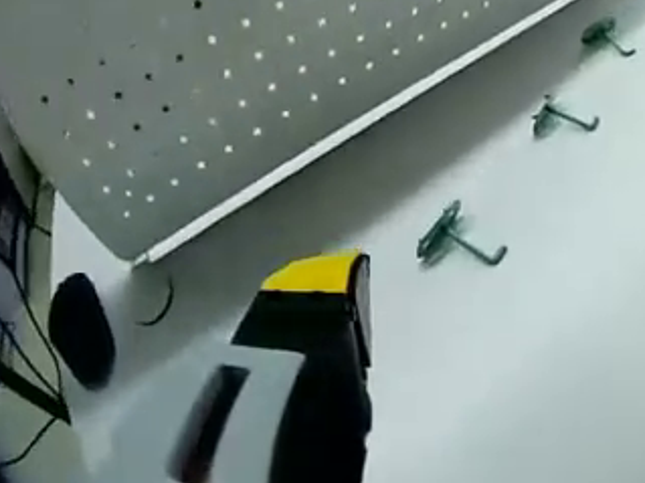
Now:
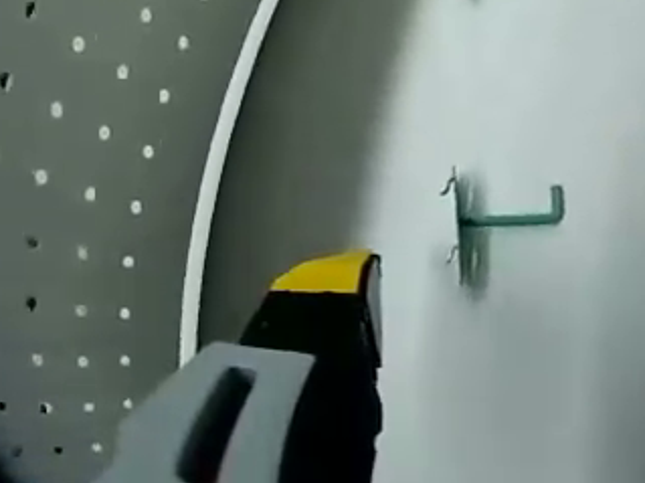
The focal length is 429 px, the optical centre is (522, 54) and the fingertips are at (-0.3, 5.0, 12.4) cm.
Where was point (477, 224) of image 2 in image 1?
[450, 236]
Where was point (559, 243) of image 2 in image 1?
[494, 277]
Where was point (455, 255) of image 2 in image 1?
[428, 245]
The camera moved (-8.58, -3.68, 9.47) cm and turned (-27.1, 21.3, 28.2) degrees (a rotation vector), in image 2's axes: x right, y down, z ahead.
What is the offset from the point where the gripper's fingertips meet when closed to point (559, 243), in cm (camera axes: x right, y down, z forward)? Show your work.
Match in image 1: (494, 277)
Lens distortion: large, but it mostly cancels out here
With the camera's turn undone = (494, 277) rotated by (27.1, -21.3, -28.2) degrees = (398, 93)
Parallax in x = 398 - 559 = -161 px
Pixels from centre = 398 - 522 = -124 px
Depth = (focal length * move right - pixels from centre * move ahead) / parallax = (429 * (-8.58) - (-124) * 9.47) / (-161) = (-3680.82 - (-1174.28)) / (-161) = -2506.54 / (-161) = 15.6 cm
Right of the camera ≈ 1.4 cm
Down from the camera ≈ 7.4 cm
From the fingertips = (right, down, depth) - fingertips = (1.4, 7.4, 15.6) - (-0.3, 5.0, 12.4) = (1.7, 2.4, 3.2) cm
Between the fingers? no
